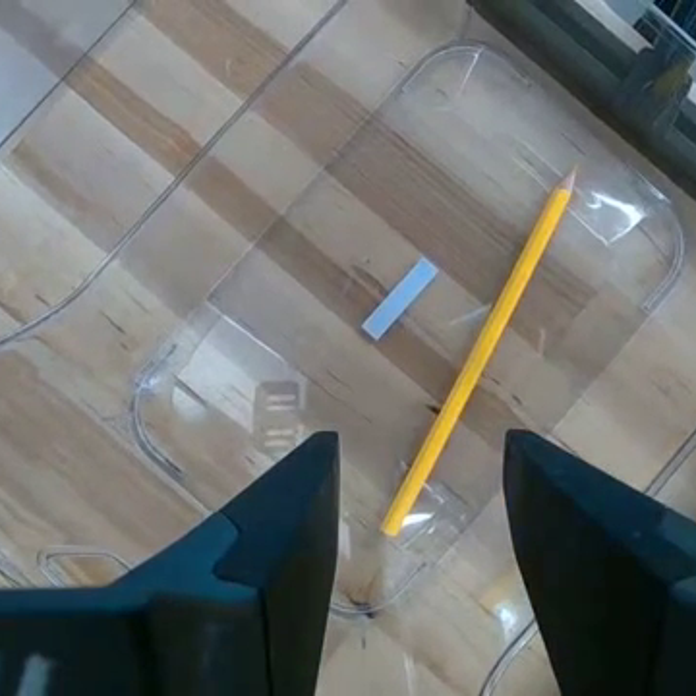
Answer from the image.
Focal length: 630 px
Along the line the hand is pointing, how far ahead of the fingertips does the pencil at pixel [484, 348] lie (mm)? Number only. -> 158
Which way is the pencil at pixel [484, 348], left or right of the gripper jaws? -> right
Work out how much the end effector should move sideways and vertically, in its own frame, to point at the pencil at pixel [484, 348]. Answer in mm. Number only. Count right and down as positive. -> 38, 39
